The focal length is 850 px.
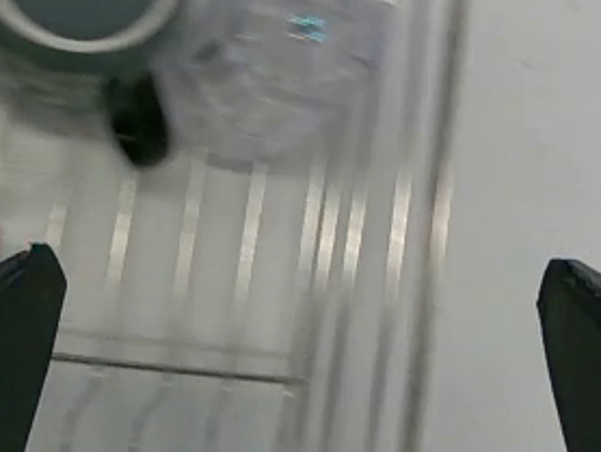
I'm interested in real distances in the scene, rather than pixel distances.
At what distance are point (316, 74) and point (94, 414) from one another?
0.20 m

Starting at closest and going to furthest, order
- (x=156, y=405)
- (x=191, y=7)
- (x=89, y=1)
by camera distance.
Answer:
(x=89, y=1)
(x=191, y=7)
(x=156, y=405)

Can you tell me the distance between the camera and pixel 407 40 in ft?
1.55

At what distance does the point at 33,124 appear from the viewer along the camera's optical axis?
0.40 m

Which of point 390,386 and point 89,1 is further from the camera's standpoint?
point 390,386

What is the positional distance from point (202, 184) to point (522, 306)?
0.663 ft

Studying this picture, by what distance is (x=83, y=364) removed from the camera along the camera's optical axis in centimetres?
40.5

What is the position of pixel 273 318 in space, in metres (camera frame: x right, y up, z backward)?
(-0.013, -0.047, -0.440)

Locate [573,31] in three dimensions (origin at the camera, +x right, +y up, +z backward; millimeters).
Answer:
(170, 121, -513)

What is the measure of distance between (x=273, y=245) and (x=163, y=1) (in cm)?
16.7

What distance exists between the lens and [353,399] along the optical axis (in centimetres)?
45.5

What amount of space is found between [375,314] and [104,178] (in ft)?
0.53

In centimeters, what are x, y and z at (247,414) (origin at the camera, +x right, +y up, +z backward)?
(-2.6, -9.4, -43.4)

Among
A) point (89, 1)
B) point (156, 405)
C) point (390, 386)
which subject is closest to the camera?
point (89, 1)

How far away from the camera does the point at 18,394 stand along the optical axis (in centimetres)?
13.5

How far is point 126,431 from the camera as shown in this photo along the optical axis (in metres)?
0.41

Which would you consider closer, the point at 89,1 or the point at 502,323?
the point at 89,1

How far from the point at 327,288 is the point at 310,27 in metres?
0.17

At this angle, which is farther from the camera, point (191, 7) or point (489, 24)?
point (489, 24)

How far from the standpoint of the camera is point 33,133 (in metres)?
0.40

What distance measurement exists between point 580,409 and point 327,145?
13.16 inches

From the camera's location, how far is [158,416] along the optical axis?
0.42m

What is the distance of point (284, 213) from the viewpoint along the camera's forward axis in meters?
0.44
